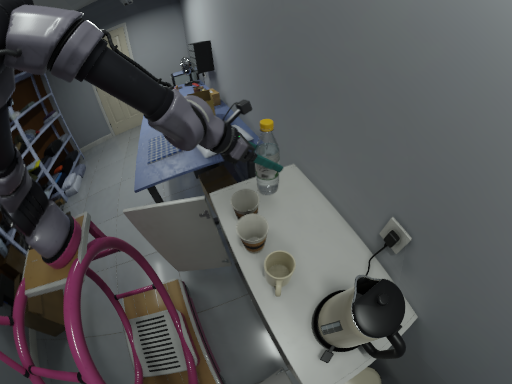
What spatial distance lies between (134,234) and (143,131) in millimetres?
948

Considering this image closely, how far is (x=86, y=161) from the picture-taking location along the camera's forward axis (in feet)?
8.484

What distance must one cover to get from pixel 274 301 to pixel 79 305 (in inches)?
20.37

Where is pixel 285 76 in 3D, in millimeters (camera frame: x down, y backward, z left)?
(-448, -659, -114)

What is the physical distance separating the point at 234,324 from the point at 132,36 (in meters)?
4.096

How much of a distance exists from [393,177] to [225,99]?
4.948 feet

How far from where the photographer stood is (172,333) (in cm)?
80.2

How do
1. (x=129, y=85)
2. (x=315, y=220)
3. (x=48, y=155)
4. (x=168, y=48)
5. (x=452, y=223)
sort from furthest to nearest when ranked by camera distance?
(x=168, y=48), (x=48, y=155), (x=315, y=220), (x=452, y=223), (x=129, y=85)

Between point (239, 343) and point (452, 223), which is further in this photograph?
point (239, 343)

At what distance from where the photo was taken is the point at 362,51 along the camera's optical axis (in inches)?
12.83

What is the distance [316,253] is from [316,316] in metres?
0.203

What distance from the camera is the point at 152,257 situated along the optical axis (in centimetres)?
141.0

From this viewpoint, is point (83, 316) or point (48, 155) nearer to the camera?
point (83, 316)

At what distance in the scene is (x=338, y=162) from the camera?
1.921 ft

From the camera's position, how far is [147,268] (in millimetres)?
822

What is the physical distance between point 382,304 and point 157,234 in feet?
3.133

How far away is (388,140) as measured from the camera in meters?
0.377

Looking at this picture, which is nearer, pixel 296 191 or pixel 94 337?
pixel 296 191

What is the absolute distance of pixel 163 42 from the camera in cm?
239.5

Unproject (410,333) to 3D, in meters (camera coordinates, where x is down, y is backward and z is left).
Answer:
(0.493, -0.395, -0.539)

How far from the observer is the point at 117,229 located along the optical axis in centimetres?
160.1

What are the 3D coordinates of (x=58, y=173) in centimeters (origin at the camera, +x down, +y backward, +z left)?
(-28.1, -186.1, 300.5)

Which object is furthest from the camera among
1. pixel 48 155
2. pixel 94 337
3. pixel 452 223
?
pixel 48 155
